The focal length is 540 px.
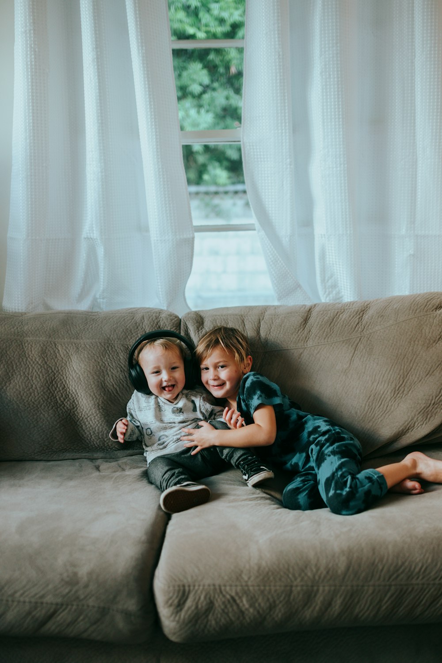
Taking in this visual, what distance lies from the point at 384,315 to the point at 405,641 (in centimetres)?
89

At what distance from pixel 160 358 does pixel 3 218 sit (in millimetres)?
1011

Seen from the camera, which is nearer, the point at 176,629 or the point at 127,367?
the point at 176,629

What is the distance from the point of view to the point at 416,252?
6.63 feet

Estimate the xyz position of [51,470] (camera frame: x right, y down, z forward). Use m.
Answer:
(-0.50, 0.41, 1.58)

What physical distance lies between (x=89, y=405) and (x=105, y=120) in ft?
3.36

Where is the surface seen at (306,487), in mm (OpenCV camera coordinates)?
(221, 404, 1389)

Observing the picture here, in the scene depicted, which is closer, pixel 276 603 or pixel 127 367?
pixel 276 603

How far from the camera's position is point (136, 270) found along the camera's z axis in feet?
6.78

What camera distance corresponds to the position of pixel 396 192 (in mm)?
2031

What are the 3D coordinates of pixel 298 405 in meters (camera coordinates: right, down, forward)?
(0.24, 0.22, 1.63)

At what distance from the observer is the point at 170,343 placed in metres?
1.62

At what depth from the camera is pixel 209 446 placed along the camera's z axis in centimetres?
154

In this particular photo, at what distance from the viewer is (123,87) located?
6.56ft

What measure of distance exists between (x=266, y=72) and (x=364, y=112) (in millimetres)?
405

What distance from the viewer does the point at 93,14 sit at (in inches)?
73.7

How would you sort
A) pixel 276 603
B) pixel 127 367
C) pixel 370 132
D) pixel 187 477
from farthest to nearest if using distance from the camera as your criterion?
1. pixel 370 132
2. pixel 127 367
3. pixel 187 477
4. pixel 276 603

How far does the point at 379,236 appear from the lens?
2068 mm

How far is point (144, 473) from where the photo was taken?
157 cm

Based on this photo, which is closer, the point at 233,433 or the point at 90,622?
the point at 90,622

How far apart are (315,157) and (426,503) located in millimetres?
1300

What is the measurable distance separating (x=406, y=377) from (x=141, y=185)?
122cm

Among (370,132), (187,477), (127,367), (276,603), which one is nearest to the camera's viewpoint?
(276,603)
